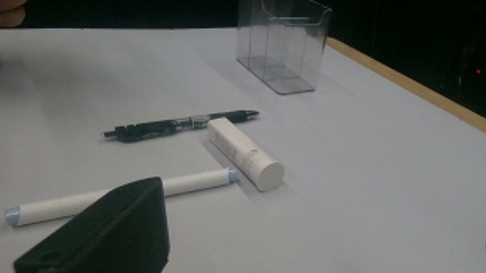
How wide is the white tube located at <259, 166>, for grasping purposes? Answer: approx. 0.9 in
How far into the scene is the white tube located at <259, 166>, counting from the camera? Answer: approx. 10.3 in
